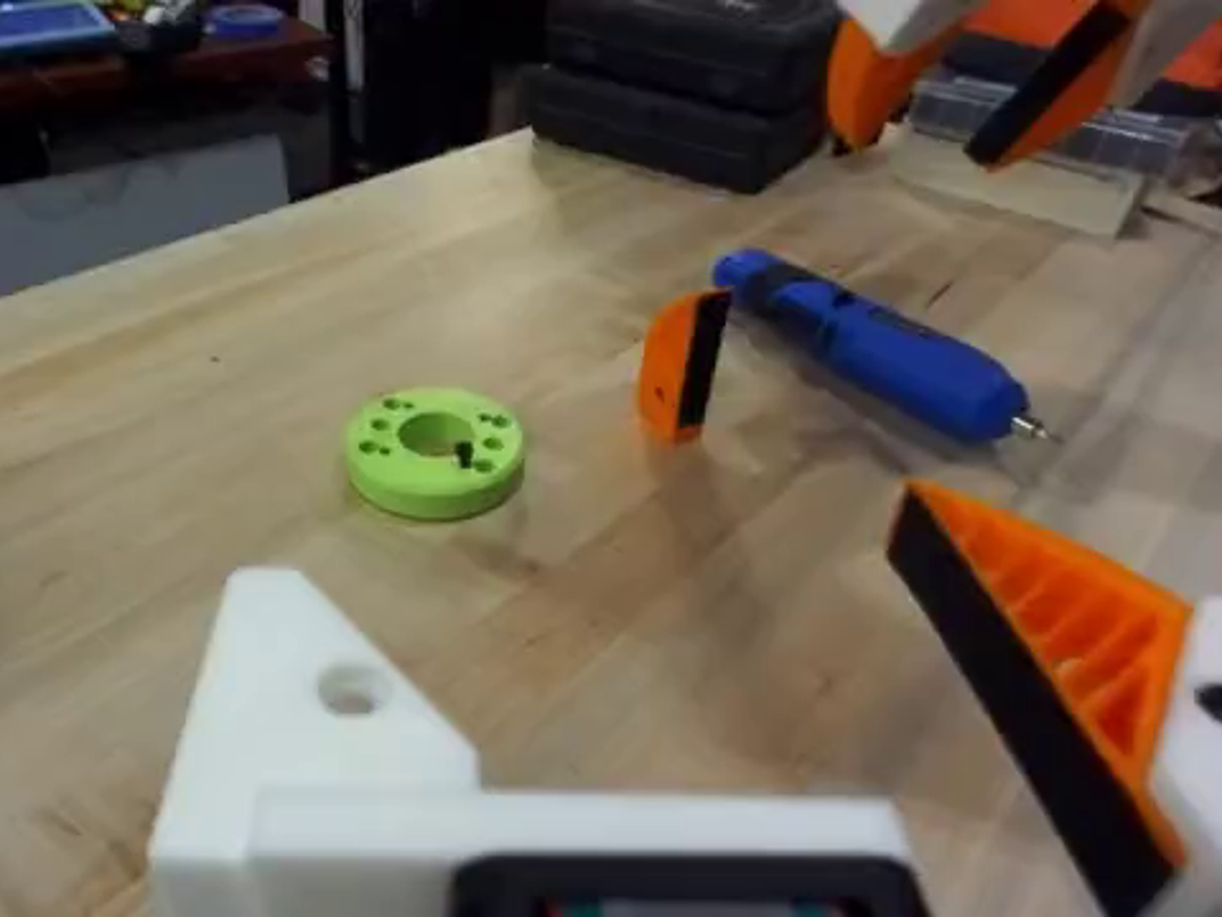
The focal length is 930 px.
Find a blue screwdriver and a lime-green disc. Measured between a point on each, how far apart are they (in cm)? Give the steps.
Blue screwdriver: pixel (935, 378), depth ≈ 49.1 cm
Lime-green disc: pixel (434, 436), depth ≈ 48.1 cm
Offset across the image ≈ 26.7 cm
Depth offset = 49.1 − 48.1 = 1.0 cm
Straight-line distance = √(offset across the image² + depth offset²) = √(26.7² + 1.0²) = 26.7 cm
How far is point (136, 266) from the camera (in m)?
0.643
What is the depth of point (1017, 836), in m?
0.320
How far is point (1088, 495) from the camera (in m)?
0.472
